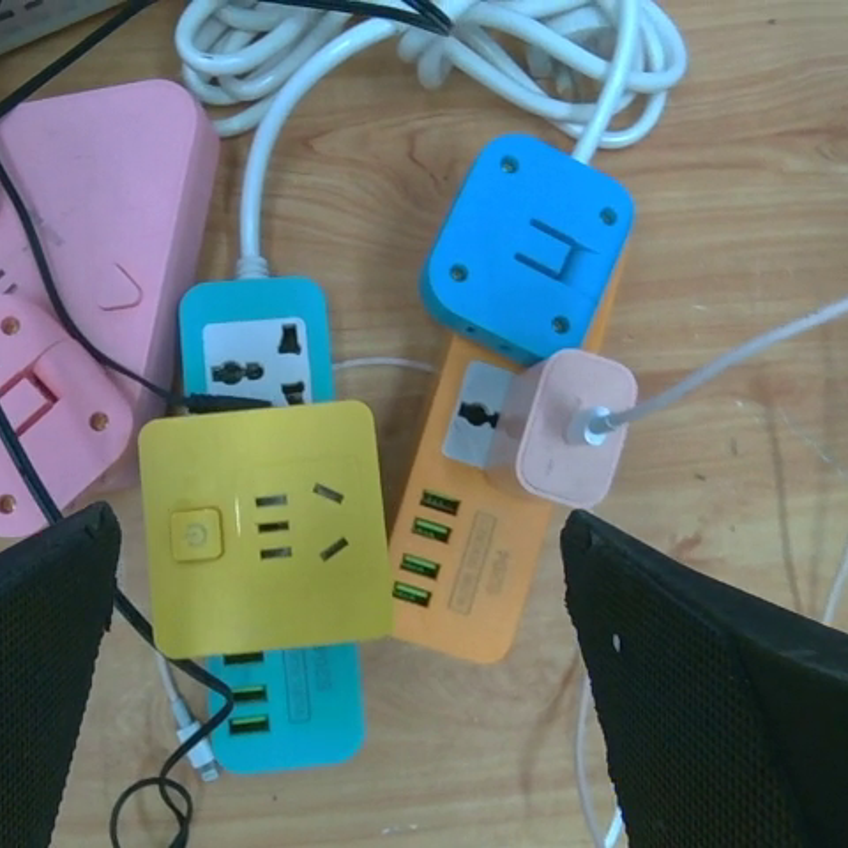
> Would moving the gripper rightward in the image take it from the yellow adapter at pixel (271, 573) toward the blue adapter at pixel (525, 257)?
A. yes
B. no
A
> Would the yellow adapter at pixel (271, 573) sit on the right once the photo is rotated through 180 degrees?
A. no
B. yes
B
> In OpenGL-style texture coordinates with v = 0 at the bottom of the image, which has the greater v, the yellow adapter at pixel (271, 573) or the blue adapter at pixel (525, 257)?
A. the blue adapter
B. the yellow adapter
A
